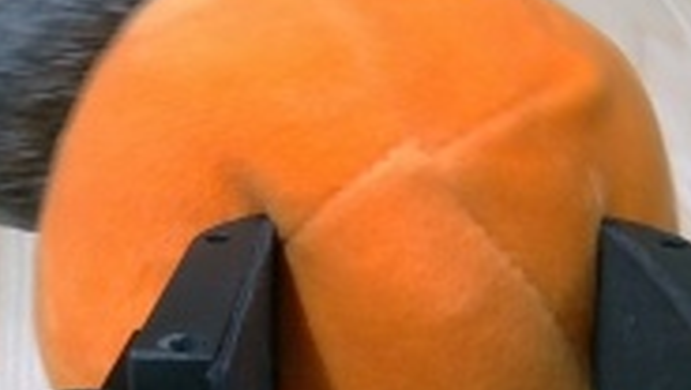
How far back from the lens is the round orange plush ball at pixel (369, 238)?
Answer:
9.3 centimeters.
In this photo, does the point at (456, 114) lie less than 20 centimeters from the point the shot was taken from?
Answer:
Yep.
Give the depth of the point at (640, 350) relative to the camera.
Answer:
8.6 centimeters.
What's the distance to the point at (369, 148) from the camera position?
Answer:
9.4 centimeters.
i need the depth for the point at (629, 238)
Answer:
9.4 centimeters.
